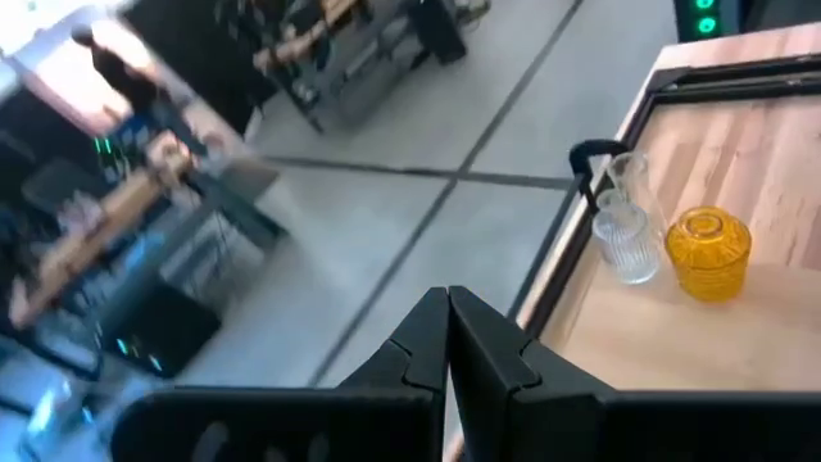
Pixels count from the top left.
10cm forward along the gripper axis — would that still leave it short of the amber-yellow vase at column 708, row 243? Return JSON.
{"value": true}
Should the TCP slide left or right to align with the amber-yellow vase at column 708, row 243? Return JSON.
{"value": "right"}
